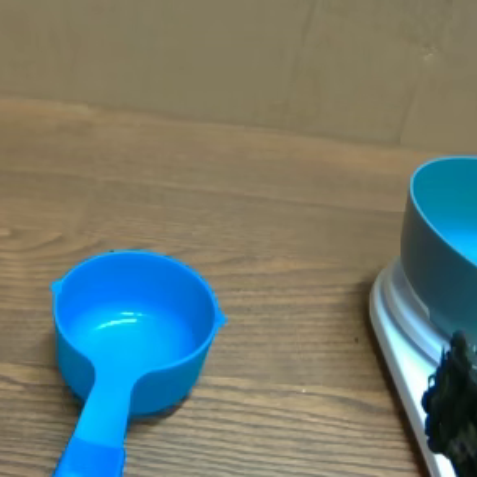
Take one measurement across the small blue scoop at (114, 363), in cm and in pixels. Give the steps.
Actual span ≈ 7.2 cm
Opposite edges: (59, 364), (203, 363)
Apparent span = √((203 - 59)² + (364 - 363)²) = 144 px
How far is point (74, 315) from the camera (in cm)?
29.3
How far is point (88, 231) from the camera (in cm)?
40.6
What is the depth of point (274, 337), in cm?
33.9
